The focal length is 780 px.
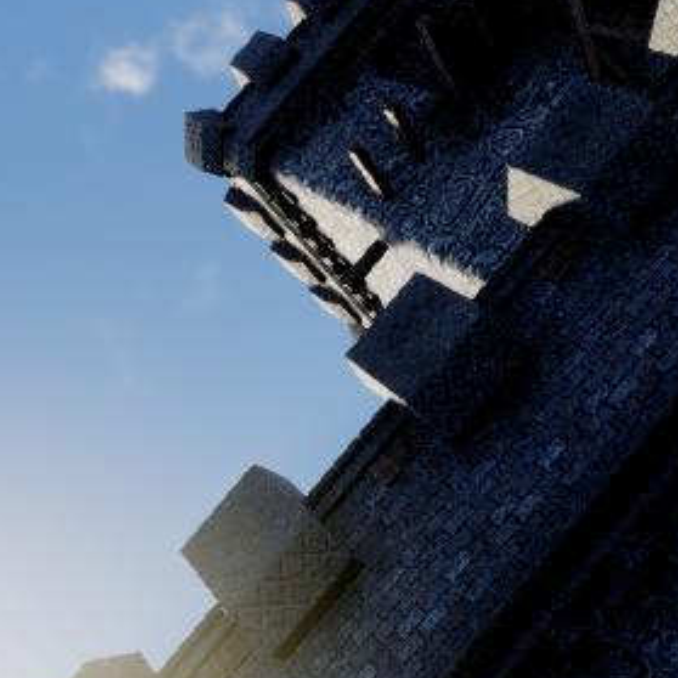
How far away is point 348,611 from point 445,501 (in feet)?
5.14

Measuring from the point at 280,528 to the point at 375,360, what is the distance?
2182 mm

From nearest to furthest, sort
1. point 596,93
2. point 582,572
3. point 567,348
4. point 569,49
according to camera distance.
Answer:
point 582,572
point 567,348
point 596,93
point 569,49

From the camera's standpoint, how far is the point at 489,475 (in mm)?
8027

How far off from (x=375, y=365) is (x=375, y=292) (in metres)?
16.8

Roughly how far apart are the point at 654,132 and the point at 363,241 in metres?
12.4

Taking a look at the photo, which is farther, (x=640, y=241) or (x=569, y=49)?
(x=569, y=49)

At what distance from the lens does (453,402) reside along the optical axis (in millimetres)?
8299

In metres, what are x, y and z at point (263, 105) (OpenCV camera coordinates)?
(-2.00, -6.30, 22.66)

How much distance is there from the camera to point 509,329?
841 centimetres

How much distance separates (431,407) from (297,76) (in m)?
16.3

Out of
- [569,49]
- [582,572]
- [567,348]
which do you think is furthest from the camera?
[569,49]

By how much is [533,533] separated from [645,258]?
328 cm

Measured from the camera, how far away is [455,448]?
8411 millimetres

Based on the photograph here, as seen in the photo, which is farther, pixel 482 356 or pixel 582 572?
pixel 482 356

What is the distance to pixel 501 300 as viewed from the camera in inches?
356

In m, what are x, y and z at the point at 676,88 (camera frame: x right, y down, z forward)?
(3.98, -2.87, 9.35)

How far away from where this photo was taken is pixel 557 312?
8.67 metres

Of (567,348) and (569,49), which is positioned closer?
(567,348)

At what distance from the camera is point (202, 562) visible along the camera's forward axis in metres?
8.69

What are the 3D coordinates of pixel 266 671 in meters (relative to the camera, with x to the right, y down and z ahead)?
(-0.78, 3.65, 8.14)

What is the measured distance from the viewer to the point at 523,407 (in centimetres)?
825

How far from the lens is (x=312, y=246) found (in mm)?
24342
